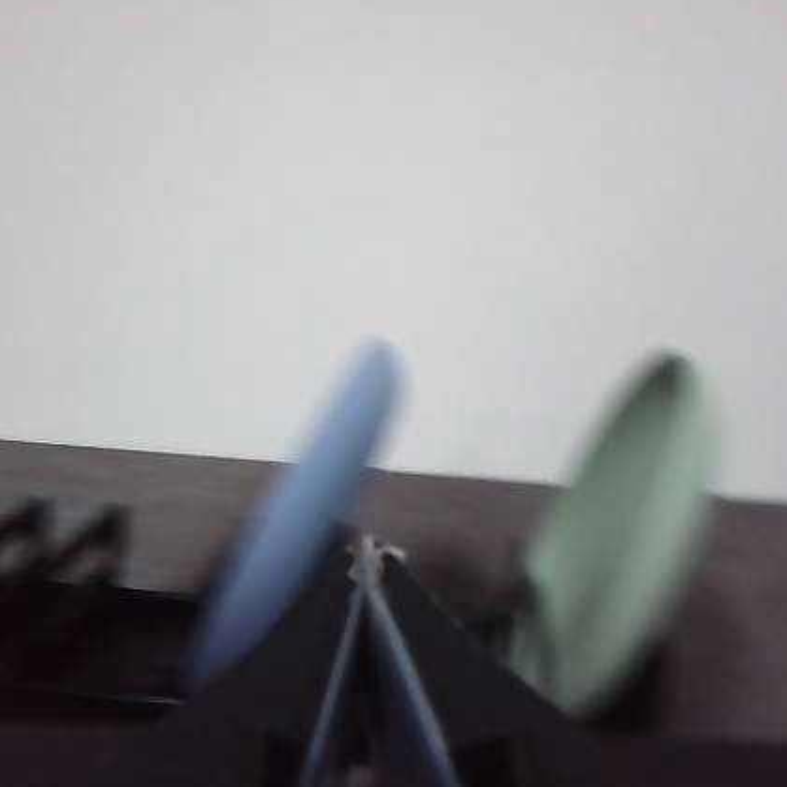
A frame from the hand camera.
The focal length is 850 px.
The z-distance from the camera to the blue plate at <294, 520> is 35.0 cm.
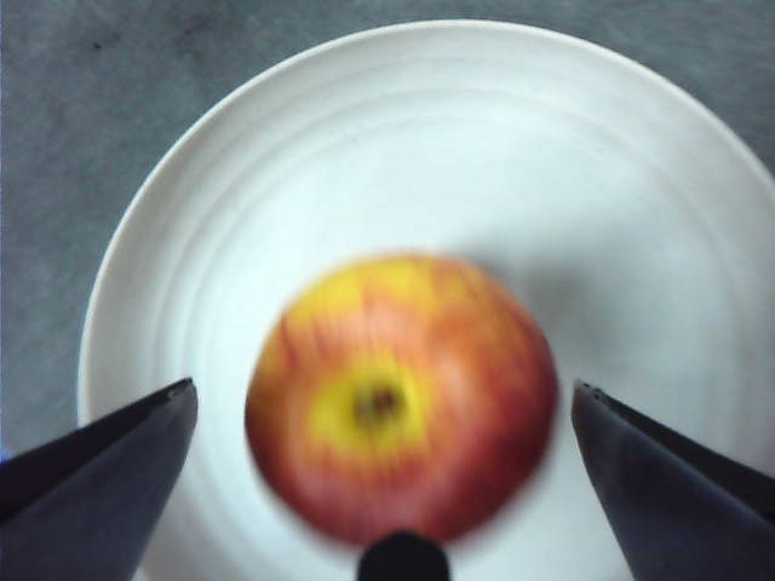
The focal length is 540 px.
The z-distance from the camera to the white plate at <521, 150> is 17.1 cm.
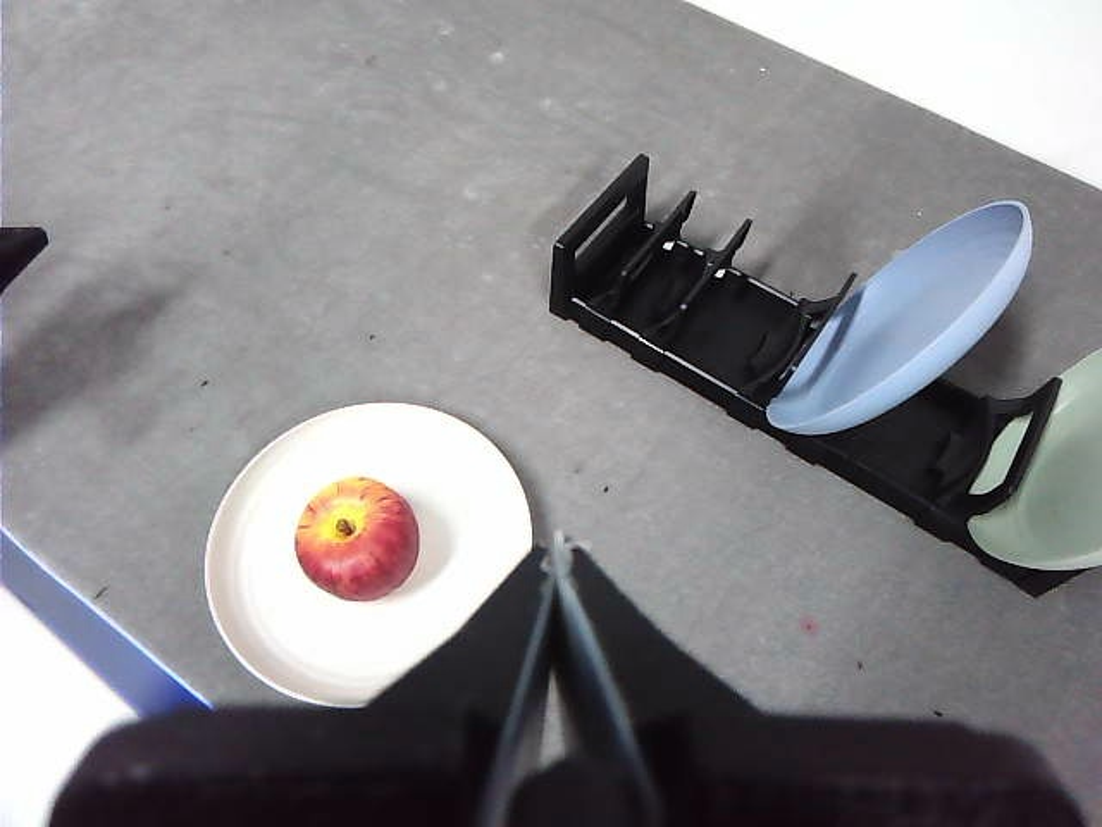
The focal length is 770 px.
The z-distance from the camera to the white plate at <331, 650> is 47.1 cm.
